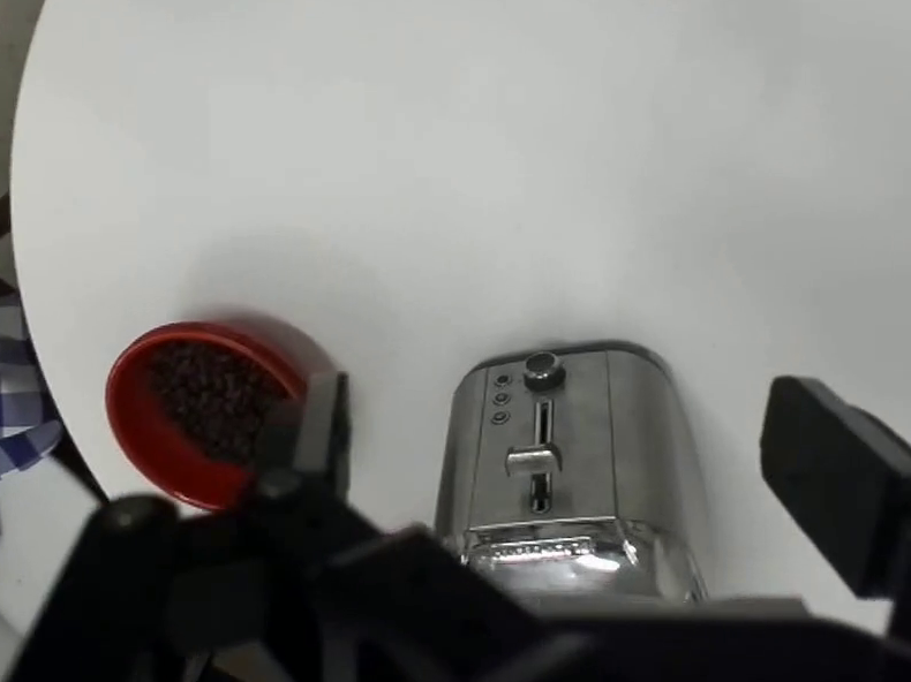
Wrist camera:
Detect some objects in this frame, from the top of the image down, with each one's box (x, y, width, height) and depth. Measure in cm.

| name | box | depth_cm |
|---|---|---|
| red bowl | [106, 321, 201, 189] | 66.6 |
| silver toaster | [436, 342, 271, 265] | 47.2 |

